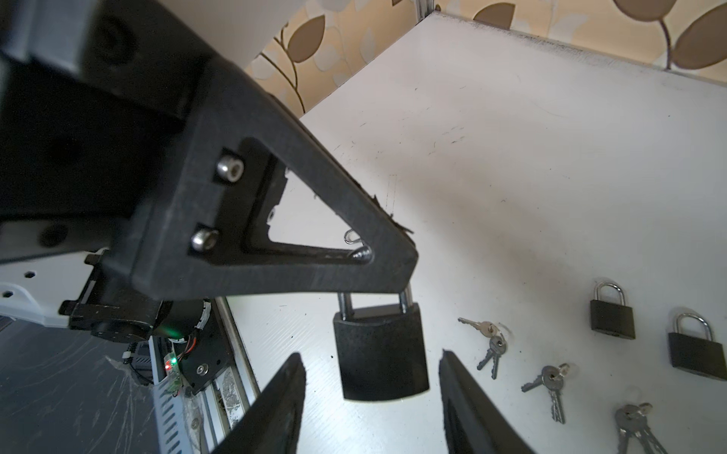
How far is the black padlock from the end effector fingertips in centimetres?

1.3 cm

